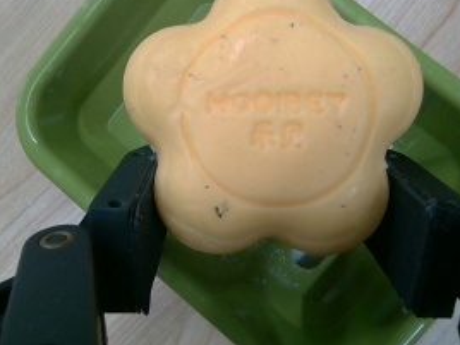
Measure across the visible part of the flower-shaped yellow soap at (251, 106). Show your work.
Actual size: about 5.4 cm
Edges: (125, 103), (417, 112)
Size in pixels = sqrt((417 - 125)^2 + (112 - 103)^2) = 292 px
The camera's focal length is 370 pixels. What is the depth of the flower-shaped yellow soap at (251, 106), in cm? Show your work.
Distance = focal length * actual size / size in pixels = 370 * 5.4 / 292 = 6.8 cm
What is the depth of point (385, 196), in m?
0.072
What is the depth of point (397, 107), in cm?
6.6
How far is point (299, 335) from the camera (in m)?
0.108
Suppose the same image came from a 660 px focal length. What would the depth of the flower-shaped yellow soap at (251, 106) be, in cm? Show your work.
Distance = focal length * actual size / size in pixels = 660 * 5.4 / 292 = 12.2 cm
